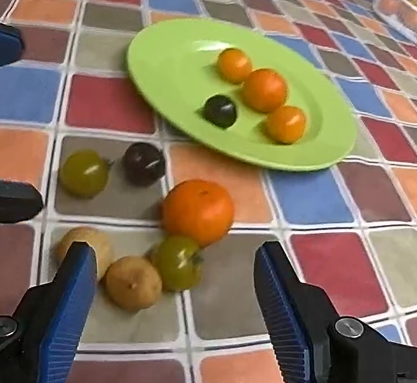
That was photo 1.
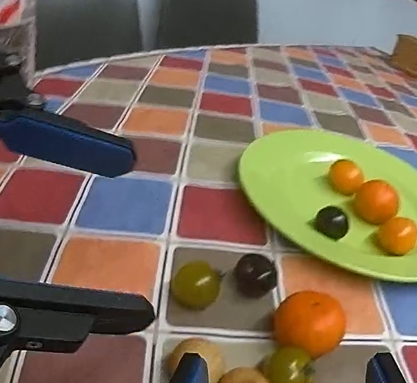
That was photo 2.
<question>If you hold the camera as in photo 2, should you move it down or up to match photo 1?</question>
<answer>down</answer>
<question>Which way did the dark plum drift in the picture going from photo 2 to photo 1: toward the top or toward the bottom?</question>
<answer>toward the top</answer>
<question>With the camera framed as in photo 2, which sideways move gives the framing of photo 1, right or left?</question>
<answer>right</answer>
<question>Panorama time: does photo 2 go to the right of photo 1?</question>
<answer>no</answer>
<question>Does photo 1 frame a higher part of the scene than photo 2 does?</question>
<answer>no</answer>
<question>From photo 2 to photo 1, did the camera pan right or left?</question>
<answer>right</answer>
